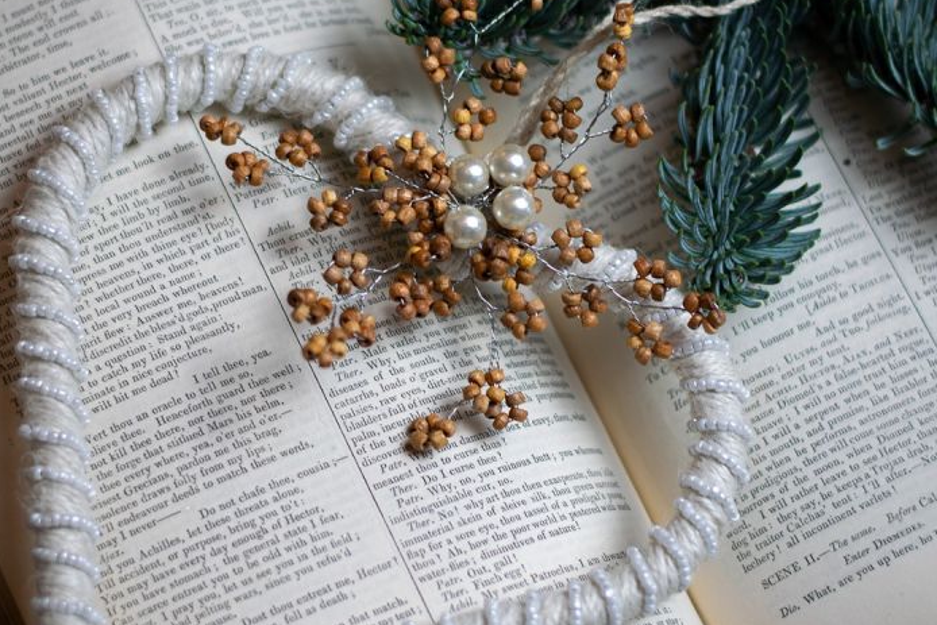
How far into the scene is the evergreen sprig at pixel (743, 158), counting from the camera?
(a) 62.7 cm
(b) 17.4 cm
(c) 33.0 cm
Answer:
(c)
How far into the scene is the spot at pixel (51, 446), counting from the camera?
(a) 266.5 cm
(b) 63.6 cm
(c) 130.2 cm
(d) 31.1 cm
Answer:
(d)
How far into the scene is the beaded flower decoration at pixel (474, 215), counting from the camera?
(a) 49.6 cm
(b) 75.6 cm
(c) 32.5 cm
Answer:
(c)
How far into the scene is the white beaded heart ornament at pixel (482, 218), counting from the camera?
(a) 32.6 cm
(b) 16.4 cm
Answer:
(a)
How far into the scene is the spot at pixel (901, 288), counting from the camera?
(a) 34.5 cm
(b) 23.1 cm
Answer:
(a)
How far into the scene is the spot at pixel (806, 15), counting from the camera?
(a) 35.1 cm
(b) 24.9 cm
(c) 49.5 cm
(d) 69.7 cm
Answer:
(a)
